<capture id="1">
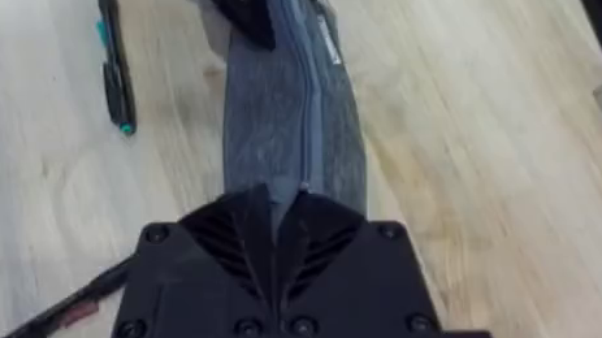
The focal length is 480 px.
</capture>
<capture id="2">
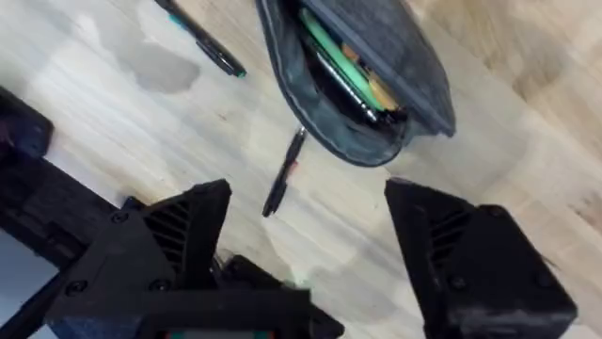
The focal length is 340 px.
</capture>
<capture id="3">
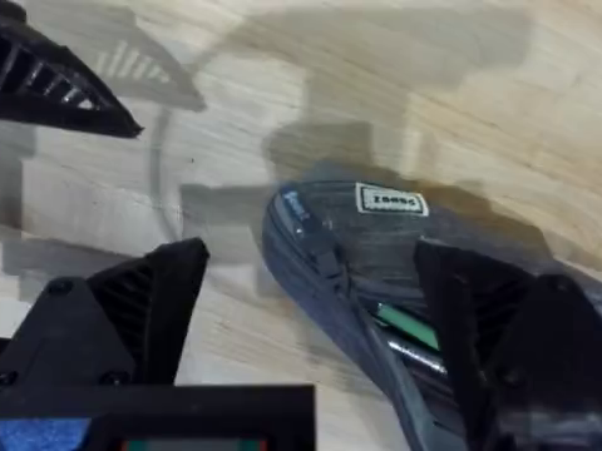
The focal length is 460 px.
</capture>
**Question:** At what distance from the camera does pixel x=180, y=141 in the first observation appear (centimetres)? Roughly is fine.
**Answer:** About 32 cm.

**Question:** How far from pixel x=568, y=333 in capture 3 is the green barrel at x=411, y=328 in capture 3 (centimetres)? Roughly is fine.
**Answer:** About 10 cm.

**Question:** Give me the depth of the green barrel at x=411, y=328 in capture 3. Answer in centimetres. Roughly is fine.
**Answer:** About 22 cm.

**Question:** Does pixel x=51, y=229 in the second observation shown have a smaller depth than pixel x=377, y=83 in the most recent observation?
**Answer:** Nope.

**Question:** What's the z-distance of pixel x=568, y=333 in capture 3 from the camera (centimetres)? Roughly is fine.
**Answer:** About 12 cm.

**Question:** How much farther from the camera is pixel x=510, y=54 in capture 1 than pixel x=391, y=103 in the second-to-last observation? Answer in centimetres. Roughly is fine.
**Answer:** 5 cm.

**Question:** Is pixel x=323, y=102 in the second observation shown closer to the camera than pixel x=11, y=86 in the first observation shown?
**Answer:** Yep.

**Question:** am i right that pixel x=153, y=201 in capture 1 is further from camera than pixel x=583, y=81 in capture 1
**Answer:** Nope.

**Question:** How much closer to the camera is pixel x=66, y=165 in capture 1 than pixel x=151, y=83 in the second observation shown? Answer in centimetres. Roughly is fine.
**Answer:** 8 cm.

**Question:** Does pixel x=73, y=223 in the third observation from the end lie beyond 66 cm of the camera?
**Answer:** Nope.

